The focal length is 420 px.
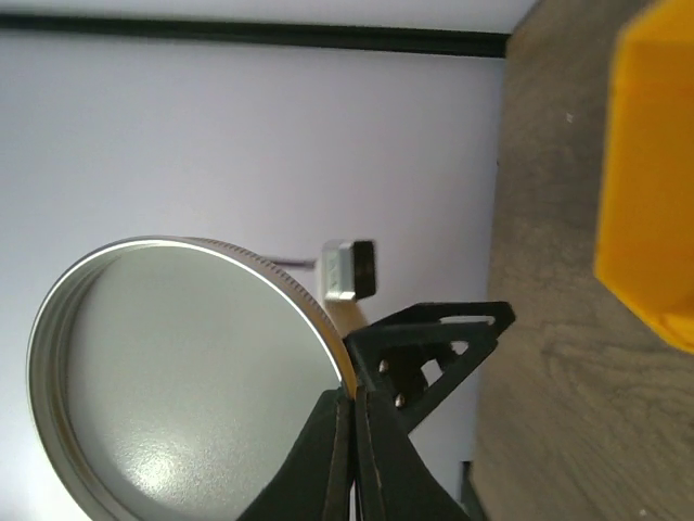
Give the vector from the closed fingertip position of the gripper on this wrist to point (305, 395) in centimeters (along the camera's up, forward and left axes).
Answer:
(0.3, 0.5, 1.1)

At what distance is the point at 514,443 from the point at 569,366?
176 millimetres

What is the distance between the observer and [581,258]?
1.335 ft

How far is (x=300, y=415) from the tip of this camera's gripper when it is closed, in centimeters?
1.4

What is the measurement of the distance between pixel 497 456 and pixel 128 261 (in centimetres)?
62.1

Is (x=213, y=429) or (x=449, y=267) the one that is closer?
(x=213, y=429)

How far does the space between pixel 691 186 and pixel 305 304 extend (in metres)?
0.253

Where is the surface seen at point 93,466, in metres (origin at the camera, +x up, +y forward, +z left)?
(-0.056, 0.114, 0.068)

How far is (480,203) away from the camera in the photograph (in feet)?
2.394

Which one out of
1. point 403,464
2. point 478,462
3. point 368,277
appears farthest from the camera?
point 478,462

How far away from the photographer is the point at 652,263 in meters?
0.237

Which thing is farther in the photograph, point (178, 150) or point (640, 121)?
point (178, 150)

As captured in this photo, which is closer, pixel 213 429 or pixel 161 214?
pixel 213 429

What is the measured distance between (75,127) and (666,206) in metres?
0.824

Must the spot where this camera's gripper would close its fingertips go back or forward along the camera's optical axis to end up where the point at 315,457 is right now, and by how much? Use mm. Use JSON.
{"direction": "back", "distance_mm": 32}

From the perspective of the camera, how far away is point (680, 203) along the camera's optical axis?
23.6 cm

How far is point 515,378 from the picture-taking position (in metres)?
0.544

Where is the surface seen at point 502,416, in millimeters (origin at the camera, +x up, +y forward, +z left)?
(-214, 577, -216)

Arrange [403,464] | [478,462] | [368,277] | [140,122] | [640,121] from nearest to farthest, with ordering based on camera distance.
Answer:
1. [403,464]
2. [640,121]
3. [368,277]
4. [478,462]
5. [140,122]

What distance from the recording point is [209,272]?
9.9cm

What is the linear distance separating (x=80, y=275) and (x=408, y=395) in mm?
201

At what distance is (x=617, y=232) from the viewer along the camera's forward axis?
0.783 ft

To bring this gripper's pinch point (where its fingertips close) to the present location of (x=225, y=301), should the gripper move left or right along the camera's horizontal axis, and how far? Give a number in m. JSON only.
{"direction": "left", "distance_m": 0.030}

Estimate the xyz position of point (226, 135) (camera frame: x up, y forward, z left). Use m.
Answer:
(0.215, 0.724, 0.204)

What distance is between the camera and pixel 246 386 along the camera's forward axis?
0.103 m

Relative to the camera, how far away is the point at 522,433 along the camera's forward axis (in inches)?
20.29

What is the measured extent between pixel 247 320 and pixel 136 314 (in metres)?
0.030
